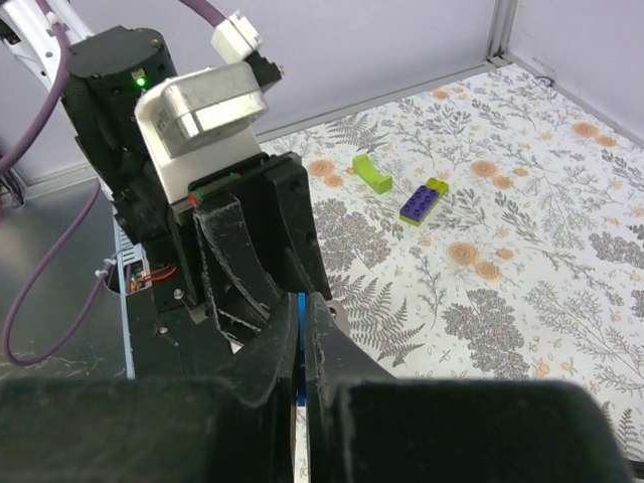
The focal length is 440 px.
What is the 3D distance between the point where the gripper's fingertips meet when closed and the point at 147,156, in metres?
0.167

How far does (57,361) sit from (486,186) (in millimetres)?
661

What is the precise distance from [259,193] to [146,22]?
62.2 centimetres

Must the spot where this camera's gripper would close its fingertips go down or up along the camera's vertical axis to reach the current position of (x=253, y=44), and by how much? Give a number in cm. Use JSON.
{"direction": "up", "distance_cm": 11.0}

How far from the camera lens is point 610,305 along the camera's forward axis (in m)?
0.538

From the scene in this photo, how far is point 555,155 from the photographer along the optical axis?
28.37 inches

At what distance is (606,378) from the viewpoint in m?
0.482

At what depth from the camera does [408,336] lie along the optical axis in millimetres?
535

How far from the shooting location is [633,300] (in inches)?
21.26

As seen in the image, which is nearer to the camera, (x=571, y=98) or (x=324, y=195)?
(x=324, y=195)

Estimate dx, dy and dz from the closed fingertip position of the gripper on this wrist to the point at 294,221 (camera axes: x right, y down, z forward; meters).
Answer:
(-0.009, -0.031, 0.089)

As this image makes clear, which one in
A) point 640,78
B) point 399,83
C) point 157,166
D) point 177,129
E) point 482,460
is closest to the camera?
point 482,460

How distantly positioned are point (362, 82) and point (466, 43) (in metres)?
0.248

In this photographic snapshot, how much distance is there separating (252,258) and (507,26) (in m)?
0.953

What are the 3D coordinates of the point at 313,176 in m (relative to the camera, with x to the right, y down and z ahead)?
(-0.015, -0.109, 0.737)

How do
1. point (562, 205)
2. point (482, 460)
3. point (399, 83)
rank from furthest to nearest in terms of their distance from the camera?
point (399, 83)
point (562, 205)
point (482, 460)

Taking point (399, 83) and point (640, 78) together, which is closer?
point (640, 78)

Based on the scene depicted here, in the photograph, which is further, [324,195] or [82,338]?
[324,195]

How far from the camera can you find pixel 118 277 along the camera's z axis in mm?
633

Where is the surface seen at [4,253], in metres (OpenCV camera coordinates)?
(-0.520, 0.019, 0.686)

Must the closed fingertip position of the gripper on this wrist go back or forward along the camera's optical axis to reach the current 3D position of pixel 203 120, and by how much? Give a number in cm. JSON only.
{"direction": "forward", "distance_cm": 2.5}

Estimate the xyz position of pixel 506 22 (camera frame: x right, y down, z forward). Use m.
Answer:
(0.388, -0.461, 0.930)

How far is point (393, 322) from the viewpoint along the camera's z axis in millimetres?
548

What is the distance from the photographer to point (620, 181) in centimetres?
67.1

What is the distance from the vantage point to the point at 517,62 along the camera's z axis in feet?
3.044

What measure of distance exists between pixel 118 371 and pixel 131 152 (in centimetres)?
37.2

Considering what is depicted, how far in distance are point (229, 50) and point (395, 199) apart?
513mm
